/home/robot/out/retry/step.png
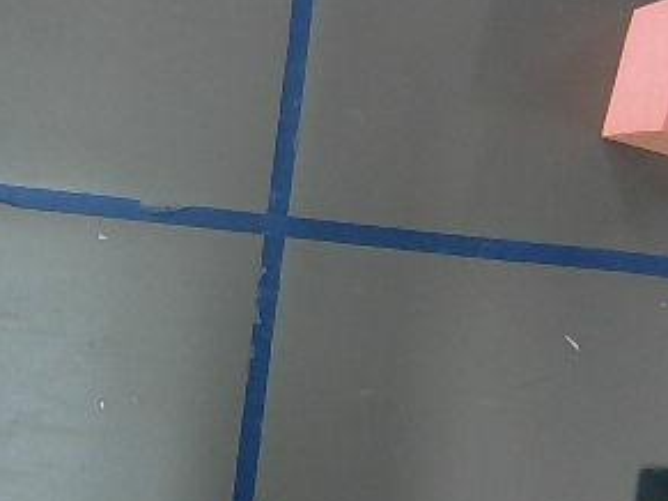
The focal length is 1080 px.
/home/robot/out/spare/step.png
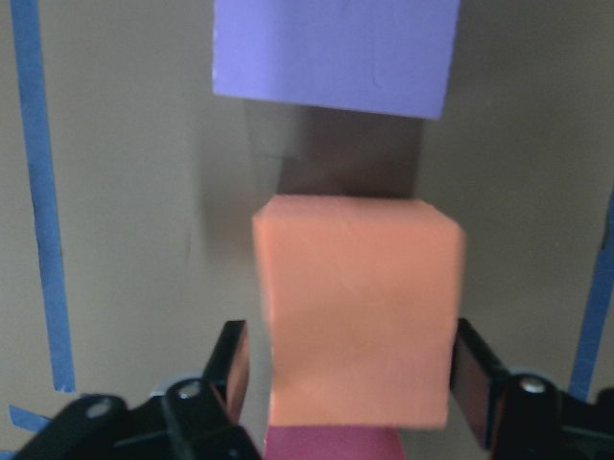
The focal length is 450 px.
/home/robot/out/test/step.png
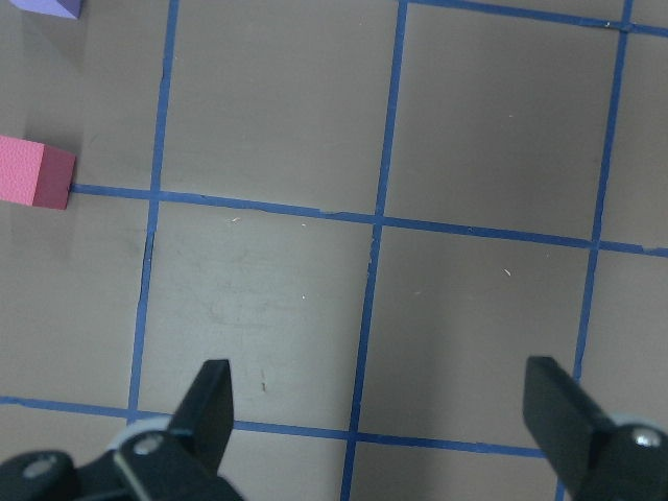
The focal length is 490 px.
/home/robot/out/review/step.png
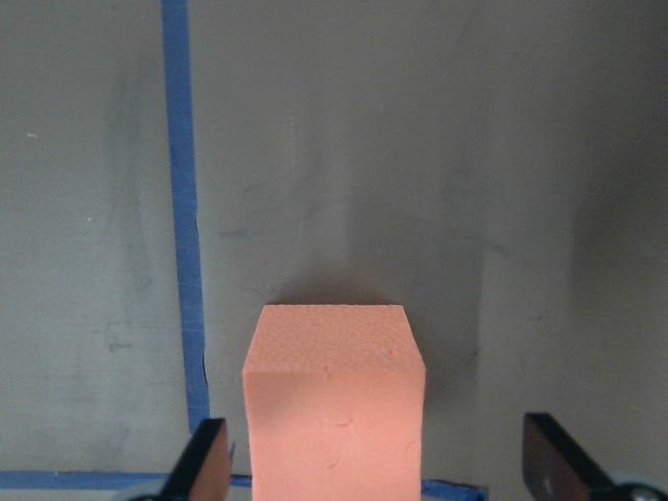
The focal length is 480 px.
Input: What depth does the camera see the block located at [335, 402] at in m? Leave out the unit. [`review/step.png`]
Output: 0.153
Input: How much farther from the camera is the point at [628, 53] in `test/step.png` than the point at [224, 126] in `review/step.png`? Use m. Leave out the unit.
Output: 0.338
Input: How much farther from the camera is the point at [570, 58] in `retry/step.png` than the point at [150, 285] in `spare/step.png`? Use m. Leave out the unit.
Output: 0.323
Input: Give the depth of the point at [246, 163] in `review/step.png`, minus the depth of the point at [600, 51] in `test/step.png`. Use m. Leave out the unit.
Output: -0.334
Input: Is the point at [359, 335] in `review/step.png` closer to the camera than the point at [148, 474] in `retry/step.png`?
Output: yes
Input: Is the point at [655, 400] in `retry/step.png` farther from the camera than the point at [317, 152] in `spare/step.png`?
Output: yes
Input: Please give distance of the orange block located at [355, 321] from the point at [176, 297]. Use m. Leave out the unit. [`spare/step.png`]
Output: 0.096
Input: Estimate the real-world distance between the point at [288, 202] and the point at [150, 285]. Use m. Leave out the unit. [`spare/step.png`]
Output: 0.079
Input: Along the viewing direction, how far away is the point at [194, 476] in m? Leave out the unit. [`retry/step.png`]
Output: 0.500
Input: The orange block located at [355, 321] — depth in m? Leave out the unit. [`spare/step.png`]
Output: 0.134
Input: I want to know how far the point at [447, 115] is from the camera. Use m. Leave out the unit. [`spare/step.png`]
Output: 0.177
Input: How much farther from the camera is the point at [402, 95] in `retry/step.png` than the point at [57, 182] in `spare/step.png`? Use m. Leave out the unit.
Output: 0.323
